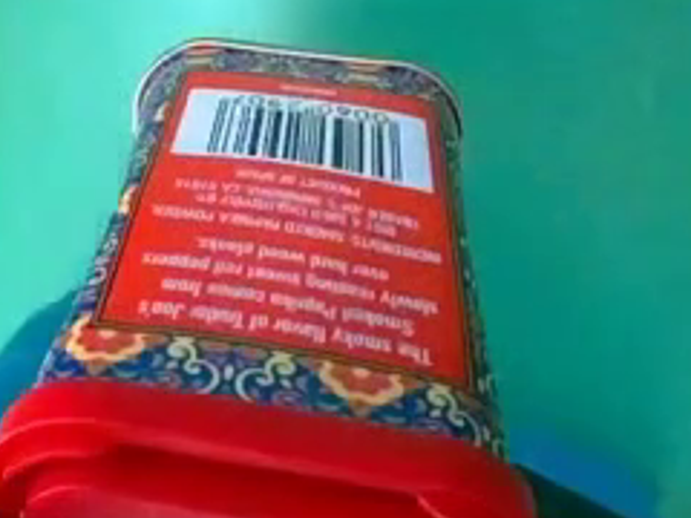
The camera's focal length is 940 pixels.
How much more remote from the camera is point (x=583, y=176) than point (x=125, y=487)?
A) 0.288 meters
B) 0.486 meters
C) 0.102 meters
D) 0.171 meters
D
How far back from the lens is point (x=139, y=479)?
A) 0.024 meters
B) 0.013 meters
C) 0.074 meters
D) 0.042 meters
C
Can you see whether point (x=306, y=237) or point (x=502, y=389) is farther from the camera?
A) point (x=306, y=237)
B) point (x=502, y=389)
B
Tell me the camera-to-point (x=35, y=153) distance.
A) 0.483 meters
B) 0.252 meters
B
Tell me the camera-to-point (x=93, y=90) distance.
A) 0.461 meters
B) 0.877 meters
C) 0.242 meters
C
